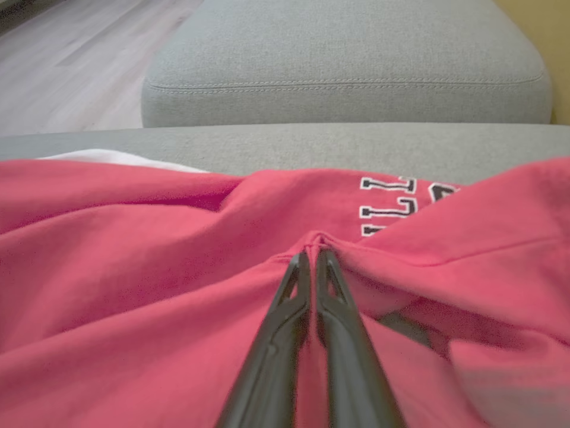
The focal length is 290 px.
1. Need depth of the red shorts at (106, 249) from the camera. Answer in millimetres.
112
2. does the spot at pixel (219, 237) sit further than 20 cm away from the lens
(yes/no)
no
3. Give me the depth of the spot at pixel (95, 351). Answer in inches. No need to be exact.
4
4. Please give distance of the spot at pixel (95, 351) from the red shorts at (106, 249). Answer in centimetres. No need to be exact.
4
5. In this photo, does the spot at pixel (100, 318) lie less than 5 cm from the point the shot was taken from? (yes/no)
no
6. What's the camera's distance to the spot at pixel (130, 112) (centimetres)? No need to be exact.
104
